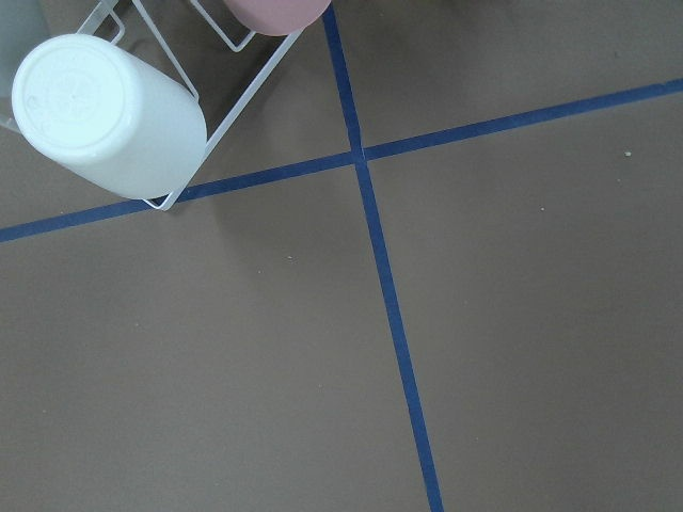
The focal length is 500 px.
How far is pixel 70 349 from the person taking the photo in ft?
1.248

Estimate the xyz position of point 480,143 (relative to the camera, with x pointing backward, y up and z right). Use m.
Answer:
(-0.376, 0.088, 0.105)

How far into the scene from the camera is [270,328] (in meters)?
0.378

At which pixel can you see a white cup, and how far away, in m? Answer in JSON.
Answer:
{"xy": [107, 112], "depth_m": 0.220}

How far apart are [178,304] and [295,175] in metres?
0.133

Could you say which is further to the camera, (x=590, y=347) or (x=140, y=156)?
(x=590, y=347)

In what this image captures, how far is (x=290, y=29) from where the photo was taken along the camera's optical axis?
0.320 meters

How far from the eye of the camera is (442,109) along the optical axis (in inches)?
14.82

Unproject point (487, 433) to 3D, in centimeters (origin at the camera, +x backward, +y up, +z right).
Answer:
(-37.6, -13.2, 11.0)

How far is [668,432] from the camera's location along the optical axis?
0.373 meters

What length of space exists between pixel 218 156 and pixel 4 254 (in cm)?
18.2

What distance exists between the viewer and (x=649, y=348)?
374 mm

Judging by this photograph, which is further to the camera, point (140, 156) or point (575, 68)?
point (575, 68)

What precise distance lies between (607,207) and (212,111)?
0.308 metres

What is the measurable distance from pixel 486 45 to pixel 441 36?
0.034 m

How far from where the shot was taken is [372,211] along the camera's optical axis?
37.7cm

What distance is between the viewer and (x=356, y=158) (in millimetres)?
378
